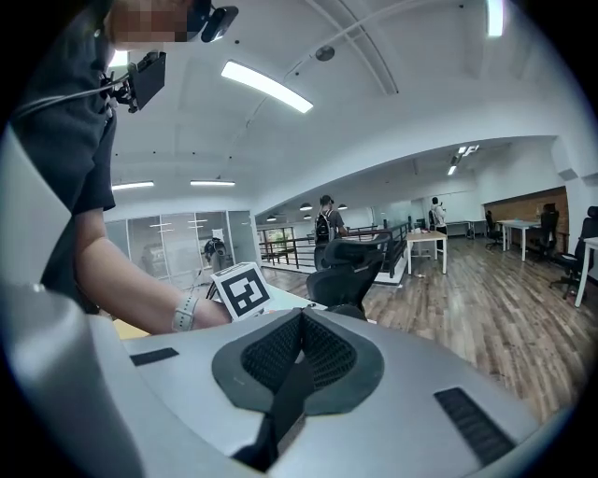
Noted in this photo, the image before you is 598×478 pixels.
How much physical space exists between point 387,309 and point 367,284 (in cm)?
120.6

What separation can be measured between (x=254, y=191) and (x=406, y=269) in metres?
5.52

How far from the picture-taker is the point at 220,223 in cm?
444.4

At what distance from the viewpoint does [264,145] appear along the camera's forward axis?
3341 millimetres

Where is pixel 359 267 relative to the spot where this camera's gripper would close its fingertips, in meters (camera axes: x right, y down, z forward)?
(0.276, 0.082, 0.528)

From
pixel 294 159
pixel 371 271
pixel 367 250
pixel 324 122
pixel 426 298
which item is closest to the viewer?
pixel 367 250

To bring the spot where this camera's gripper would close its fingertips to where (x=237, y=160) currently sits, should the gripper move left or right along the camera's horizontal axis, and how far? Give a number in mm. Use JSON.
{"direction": "left", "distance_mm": 1970}

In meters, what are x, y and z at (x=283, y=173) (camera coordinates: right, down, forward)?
(-0.566, -1.971, 3.961)

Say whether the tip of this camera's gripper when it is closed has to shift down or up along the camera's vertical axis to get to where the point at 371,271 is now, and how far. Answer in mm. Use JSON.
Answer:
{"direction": "down", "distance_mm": 138}

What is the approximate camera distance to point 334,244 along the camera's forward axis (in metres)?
0.60

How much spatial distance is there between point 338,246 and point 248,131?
3606 millimetres

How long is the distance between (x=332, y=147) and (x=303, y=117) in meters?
0.92

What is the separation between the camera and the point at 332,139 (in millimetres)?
2701

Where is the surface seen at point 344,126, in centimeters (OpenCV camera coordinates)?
(87.5, -236.5, 242.9)

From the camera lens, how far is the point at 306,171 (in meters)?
3.36

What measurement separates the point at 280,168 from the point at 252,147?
1033 millimetres

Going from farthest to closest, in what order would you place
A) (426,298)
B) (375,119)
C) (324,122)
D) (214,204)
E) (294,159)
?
(214,204) → (294,159) → (324,122) → (375,119) → (426,298)

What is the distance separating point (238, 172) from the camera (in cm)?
457.6

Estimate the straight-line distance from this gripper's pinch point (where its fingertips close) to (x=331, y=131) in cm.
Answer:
359.0

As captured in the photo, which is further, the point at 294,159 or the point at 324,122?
the point at 294,159

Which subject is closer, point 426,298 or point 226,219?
point 426,298

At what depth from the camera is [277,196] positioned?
4331mm

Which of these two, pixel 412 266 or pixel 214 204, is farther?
pixel 214 204

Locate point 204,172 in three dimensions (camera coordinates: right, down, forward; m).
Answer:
(-3.211, -2.184, 3.798)

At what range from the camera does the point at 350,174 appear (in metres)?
2.59

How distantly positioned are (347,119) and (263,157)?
2652mm

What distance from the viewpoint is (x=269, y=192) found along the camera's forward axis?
4610 mm
